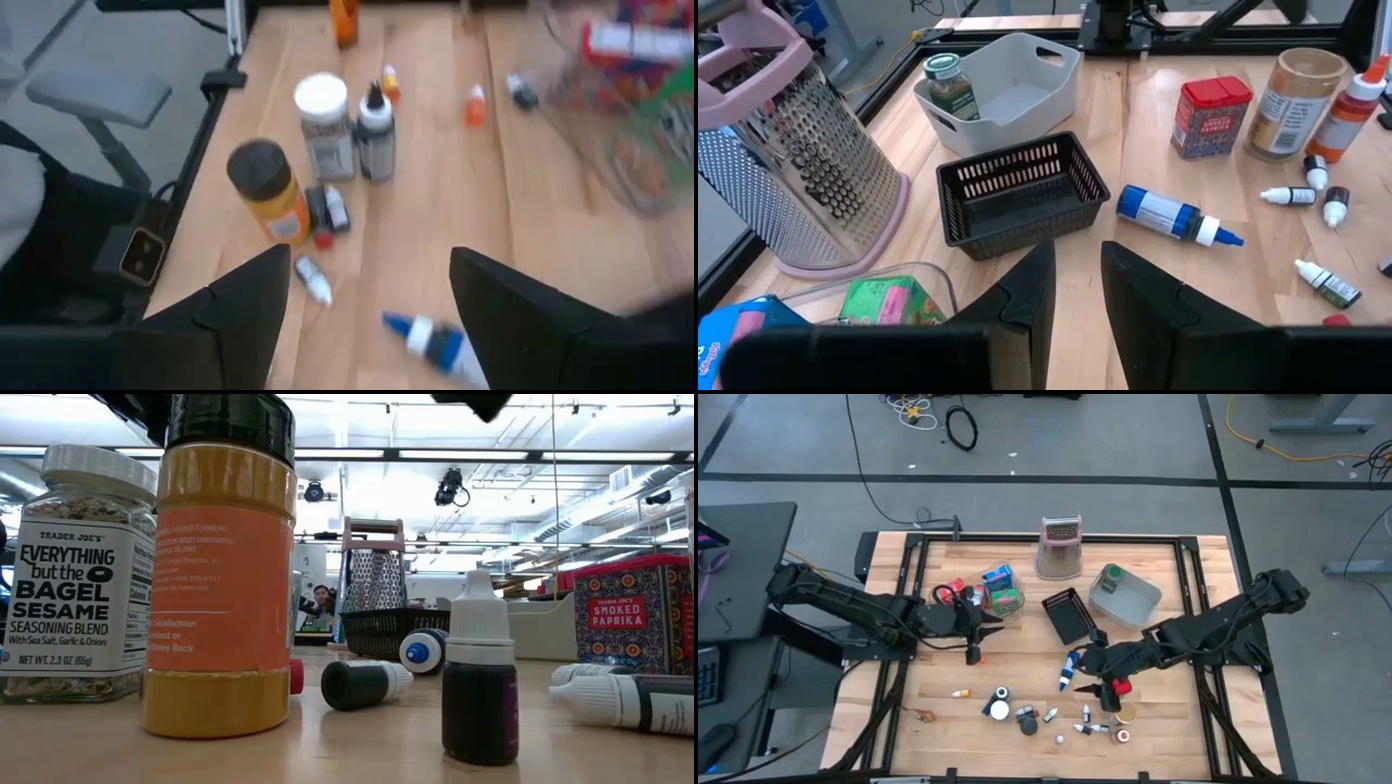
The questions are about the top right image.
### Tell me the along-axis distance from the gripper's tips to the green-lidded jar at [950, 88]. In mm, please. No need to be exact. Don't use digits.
Three hundred fifty-two millimetres.

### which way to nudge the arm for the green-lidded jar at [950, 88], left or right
Left.

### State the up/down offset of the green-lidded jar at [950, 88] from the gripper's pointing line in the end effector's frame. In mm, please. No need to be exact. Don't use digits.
Up by thirty-six millimetres.

